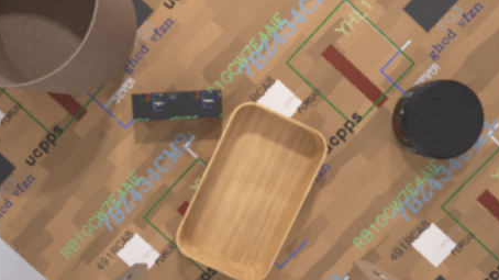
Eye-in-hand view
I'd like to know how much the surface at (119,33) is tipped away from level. 90°
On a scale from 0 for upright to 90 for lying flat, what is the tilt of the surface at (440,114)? 90°
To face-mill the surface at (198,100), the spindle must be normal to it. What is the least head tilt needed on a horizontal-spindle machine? 90°
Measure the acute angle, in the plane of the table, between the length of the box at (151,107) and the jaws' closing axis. 3°
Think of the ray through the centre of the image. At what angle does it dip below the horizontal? 85°
